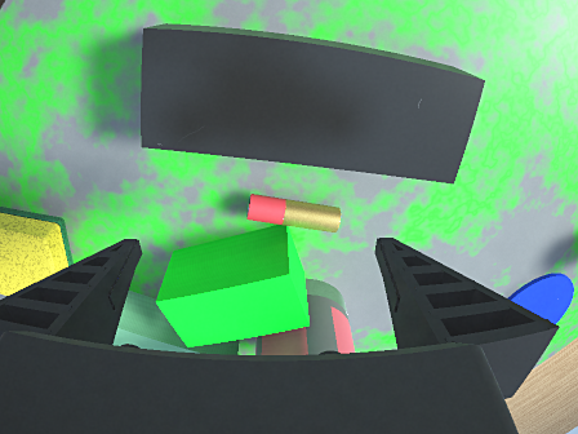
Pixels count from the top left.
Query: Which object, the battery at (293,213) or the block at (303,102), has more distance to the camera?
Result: The battery.
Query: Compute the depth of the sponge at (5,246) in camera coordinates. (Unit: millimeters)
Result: 189 mm.
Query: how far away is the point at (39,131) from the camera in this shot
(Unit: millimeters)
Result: 178 mm.
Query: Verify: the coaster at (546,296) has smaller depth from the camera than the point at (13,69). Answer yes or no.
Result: No.
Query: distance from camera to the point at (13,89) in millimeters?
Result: 163 mm.
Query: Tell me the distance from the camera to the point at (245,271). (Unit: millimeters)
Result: 187 mm.
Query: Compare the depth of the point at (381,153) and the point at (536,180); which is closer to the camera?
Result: The point at (381,153).
